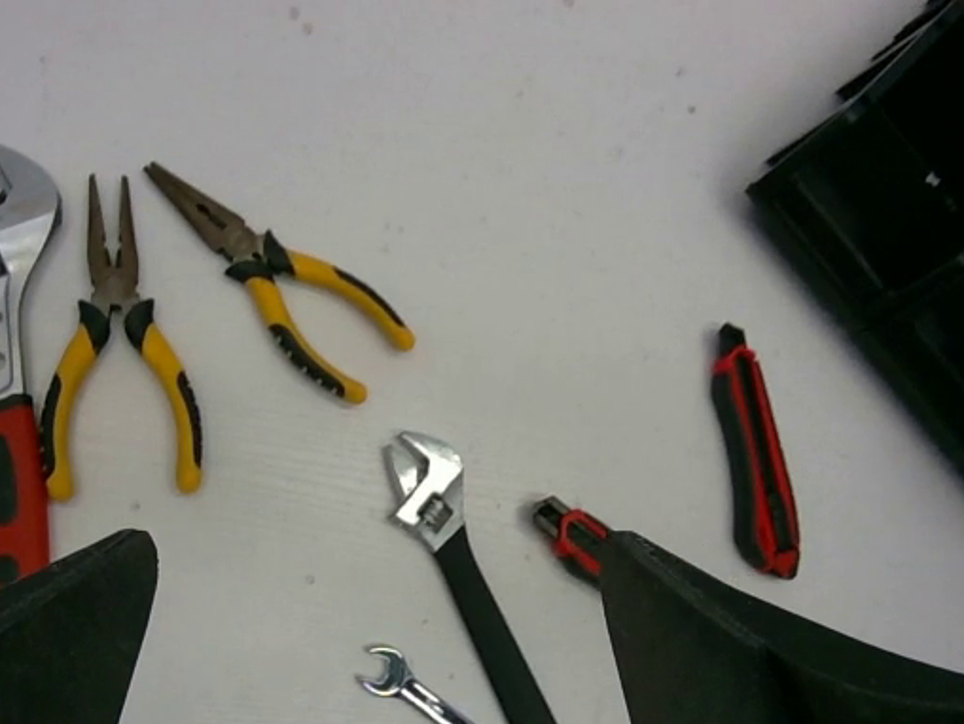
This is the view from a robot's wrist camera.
Q1. Tap the black-handled adjustable wrench at column 466, row 597 on its side nearest the red-black utility knife at column 754, row 455. Does it scoot left or right as the camera sees it?
A1. left

Q2. If the wrist camera were rolled a half turn about its viewing axis before the shot, which side of the red-black utility knife at column 754, row 455 would the black-handled adjustable wrench at column 466, row 597 appear on, right or left?
A2. right

